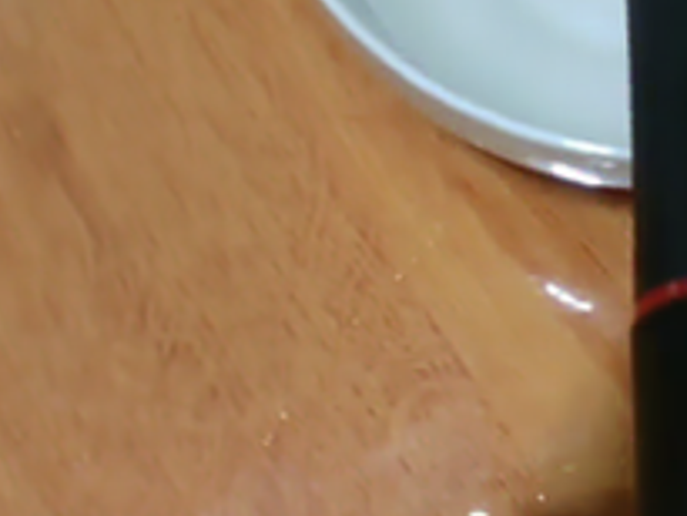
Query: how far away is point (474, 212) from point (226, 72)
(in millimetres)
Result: 72 mm
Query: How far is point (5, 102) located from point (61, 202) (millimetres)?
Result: 31 mm
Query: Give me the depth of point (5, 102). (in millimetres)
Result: 390 mm
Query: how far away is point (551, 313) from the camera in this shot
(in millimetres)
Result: 358 mm
